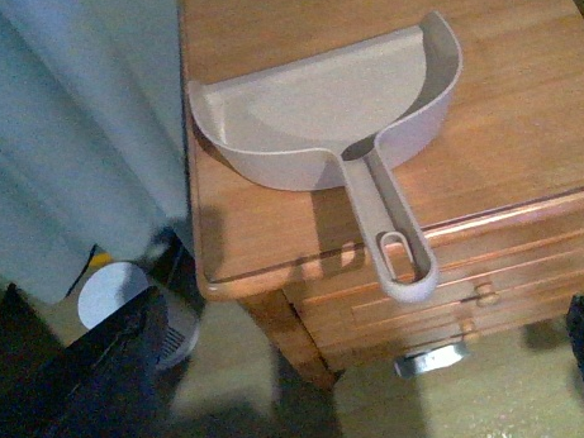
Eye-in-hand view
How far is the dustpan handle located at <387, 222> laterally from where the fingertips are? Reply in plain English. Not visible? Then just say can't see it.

For the dustpan handle located at <387, 222>: 3.1 centimetres to the right.

